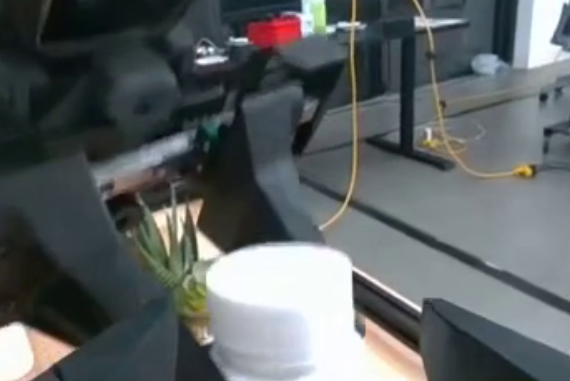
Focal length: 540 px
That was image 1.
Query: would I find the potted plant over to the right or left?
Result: left
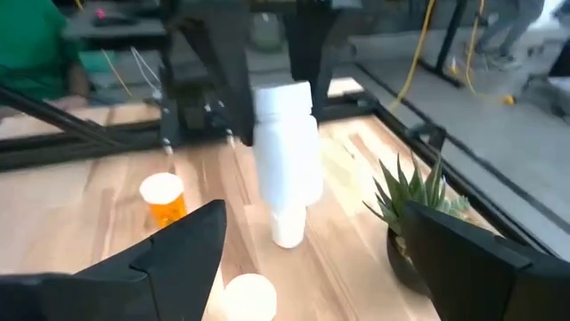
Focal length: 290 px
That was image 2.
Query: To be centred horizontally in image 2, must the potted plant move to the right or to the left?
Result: left
